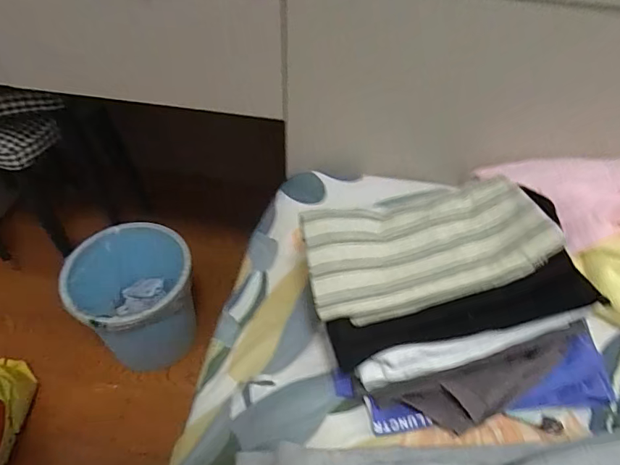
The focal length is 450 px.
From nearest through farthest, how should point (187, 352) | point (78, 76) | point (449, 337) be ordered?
point (449, 337)
point (78, 76)
point (187, 352)

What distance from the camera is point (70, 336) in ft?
3.495

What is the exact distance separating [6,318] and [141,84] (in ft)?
2.524

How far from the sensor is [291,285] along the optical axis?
21.21 inches

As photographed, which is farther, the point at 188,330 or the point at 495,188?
the point at 188,330

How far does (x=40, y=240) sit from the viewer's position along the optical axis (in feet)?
3.771

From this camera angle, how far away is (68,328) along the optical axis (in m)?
1.074

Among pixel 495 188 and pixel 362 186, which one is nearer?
pixel 495 188

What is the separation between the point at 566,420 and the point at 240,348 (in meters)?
0.340

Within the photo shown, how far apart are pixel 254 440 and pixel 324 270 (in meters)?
0.173

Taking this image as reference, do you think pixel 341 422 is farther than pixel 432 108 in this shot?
No

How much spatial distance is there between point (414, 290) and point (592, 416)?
0.732 feet

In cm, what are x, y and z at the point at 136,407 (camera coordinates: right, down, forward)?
(-38.2, 38.5, 98.1)

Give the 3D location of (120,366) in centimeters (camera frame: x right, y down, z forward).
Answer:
(-43.6, 30.9, 102.4)

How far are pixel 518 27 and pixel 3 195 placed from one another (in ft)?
4.625

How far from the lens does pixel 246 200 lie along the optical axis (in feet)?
4.474

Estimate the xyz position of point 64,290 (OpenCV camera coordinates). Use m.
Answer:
(-0.481, 0.114, 0.871)

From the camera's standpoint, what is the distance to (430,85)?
2.157 ft

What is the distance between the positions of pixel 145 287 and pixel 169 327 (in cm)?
11.1

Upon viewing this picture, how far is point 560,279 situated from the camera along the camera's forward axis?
0.409 metres

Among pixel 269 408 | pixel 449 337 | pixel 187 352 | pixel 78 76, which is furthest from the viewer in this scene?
pixel 187 352

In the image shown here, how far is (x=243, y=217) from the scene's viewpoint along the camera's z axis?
55.47 inches

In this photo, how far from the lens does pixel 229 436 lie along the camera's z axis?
1.428 ft
